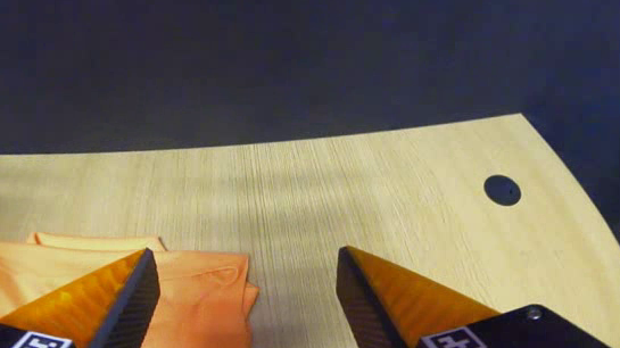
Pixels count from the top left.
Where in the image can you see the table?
(306, 197)
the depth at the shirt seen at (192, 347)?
Roughly 26.8 cm
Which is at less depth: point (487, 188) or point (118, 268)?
Point (118, 268)
